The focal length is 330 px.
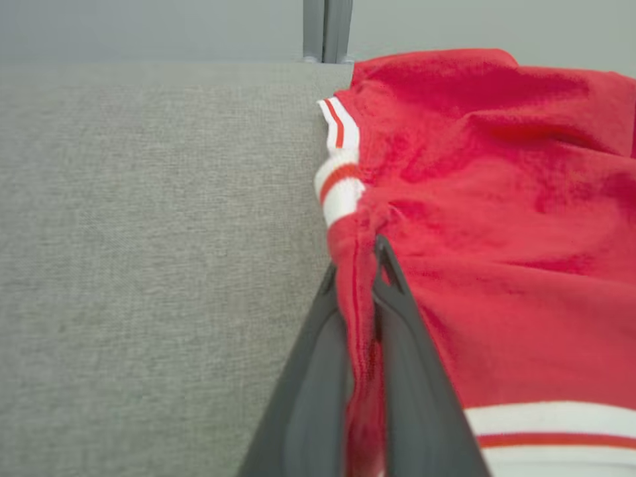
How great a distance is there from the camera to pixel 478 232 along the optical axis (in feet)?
0.465

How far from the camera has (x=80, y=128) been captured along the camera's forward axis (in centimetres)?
18.8

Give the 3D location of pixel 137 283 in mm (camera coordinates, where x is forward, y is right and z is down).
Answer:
(133, -69, 18)

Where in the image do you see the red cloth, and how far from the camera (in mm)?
(560, 252), 134 mm

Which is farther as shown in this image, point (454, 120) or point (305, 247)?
point (454, 120)

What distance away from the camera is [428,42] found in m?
0.535

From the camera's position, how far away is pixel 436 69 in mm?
187

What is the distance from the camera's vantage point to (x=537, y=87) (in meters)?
0.164

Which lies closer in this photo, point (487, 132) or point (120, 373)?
point (120, 373)

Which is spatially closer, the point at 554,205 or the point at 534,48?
the point at 554,205

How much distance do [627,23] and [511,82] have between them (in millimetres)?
724

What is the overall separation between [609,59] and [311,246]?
88.4 cm

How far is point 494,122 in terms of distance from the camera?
0.169 metres

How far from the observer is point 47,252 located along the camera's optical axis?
0.459 ft

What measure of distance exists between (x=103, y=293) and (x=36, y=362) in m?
0.029

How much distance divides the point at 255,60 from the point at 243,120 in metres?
0.392

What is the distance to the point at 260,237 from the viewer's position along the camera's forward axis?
14.7 cm

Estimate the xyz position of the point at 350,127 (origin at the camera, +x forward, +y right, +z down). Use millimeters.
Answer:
(178, 19, -62)
